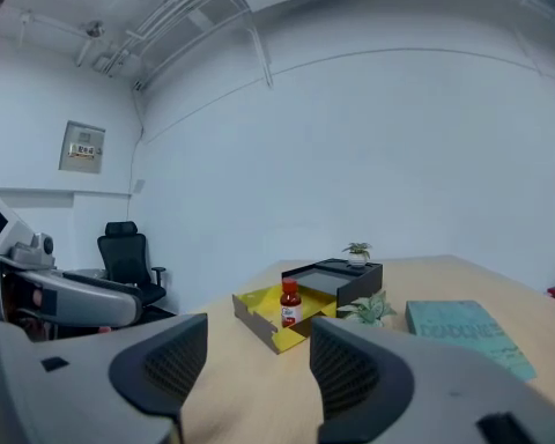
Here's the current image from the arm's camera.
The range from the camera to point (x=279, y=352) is 0.264 m.
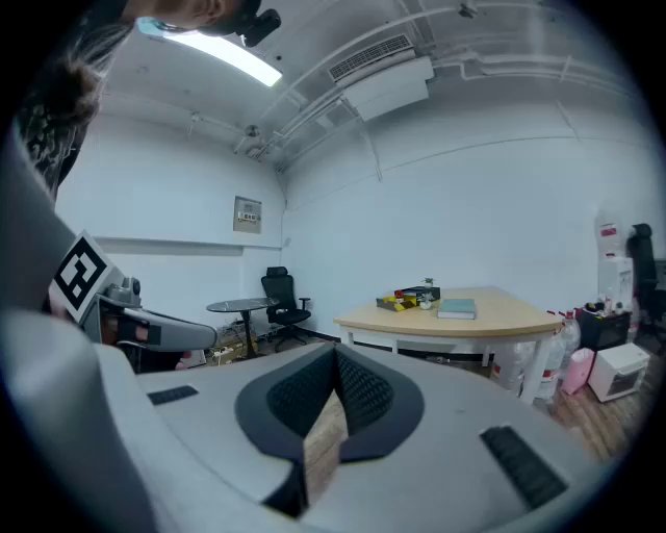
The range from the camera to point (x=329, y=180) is 2.182 m.
